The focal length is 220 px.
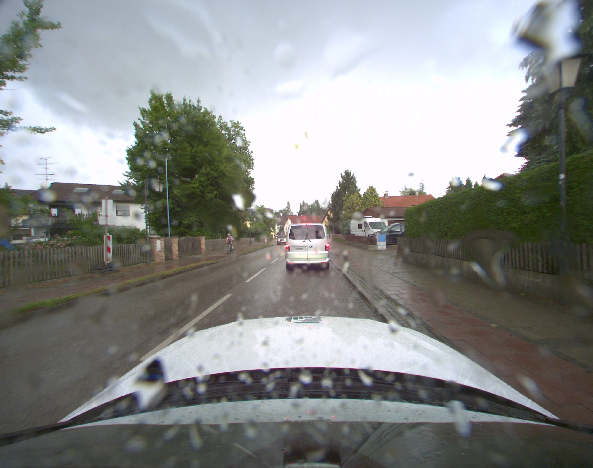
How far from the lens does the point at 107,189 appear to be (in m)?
32.7

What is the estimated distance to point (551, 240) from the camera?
415 cm

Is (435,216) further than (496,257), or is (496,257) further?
(435,216)

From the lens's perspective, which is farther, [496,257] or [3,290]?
[3,290]

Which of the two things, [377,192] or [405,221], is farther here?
[377,192]

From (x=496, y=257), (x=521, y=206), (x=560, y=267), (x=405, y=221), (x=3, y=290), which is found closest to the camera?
(x=560, y=267)

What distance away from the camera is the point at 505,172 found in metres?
27.6

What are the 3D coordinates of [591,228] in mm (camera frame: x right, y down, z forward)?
(4571, -65, 3487)

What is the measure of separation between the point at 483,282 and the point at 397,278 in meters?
1.98

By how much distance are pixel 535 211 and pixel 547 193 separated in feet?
1.30

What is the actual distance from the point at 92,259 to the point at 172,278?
11.6ft

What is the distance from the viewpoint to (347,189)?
34.9m

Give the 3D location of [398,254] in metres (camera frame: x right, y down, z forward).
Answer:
(4.89, 1.06, 11.05)

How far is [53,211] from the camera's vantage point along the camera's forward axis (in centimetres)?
751

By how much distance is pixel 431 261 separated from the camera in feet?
26.6

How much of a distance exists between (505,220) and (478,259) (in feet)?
4.34

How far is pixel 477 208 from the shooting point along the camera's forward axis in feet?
19.3

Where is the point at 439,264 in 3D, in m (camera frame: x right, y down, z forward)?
(4.77, 1.08, 7.63)

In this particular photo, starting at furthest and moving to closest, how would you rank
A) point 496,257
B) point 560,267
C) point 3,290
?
point 3,290, point 496,257, point 560,267

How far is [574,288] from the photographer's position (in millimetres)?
3735

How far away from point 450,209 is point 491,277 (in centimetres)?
238

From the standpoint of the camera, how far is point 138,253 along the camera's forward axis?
9.36 meters

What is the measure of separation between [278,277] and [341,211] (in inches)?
1040
